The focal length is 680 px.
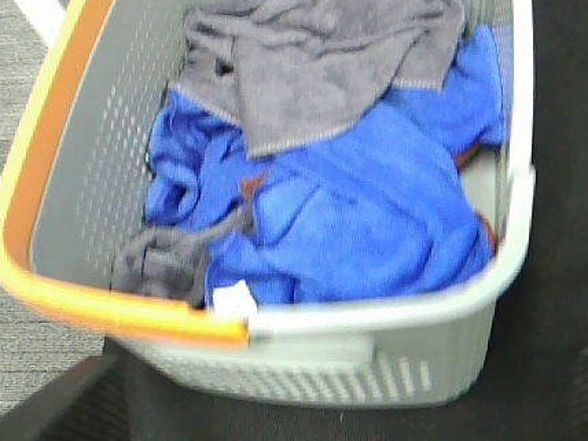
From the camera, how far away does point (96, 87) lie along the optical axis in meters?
0.437

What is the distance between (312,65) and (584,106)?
0.732 feet

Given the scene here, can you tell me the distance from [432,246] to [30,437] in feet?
1.216

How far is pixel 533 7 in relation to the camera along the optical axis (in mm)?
601

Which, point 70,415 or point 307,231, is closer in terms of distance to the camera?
point 70,415

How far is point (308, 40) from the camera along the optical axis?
1.856ft

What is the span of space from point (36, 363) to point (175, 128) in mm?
956

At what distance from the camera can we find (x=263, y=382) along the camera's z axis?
1.325 ft

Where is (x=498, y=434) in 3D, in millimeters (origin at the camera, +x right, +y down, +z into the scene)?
(131, 137, 427)

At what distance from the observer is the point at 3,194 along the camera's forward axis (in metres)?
0.359

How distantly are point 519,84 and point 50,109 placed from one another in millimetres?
261

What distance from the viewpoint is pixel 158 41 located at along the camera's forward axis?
1.680ft

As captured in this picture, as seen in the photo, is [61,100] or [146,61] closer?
[61,100]

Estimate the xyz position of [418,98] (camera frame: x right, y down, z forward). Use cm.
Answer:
(9.4, -9.3, 50.9)

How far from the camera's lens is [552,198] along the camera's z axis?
502mm

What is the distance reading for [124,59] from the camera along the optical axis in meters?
0.468

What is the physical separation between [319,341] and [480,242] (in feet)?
0.553

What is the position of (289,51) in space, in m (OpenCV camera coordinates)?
(-0.004, -0.137, 0.551)

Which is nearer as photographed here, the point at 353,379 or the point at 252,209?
the point at 353,379

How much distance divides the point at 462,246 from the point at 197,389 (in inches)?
8.29

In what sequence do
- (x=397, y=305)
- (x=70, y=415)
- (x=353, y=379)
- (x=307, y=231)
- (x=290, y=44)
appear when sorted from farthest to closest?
(x=290, y=44), (x=307, y=231), (x=353, y=379), (x=397, y=305), (x=70, y=415)

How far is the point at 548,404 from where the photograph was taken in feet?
1.408

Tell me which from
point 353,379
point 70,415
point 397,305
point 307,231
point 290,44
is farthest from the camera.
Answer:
point 290,44
